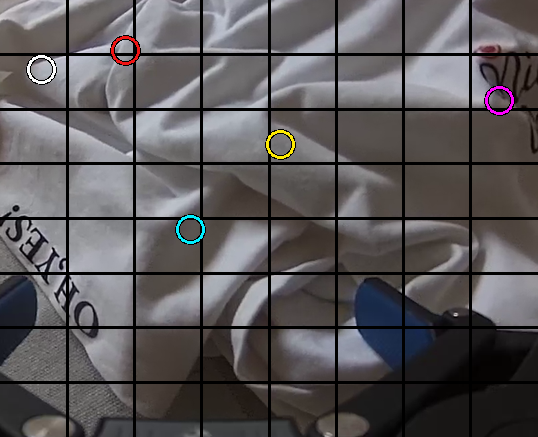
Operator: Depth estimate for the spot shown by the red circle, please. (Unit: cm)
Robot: 21.5 centimeters
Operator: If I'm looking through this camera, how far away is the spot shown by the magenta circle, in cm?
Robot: 16.2 centimeters
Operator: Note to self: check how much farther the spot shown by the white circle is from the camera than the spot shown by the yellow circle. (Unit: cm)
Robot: 7.6 centimeters
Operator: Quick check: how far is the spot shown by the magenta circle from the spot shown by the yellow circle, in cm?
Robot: 8.1 centimeters
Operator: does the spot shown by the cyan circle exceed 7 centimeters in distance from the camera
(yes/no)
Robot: Yes
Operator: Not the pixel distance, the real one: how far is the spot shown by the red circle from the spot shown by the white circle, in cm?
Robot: 6.4 centimeters
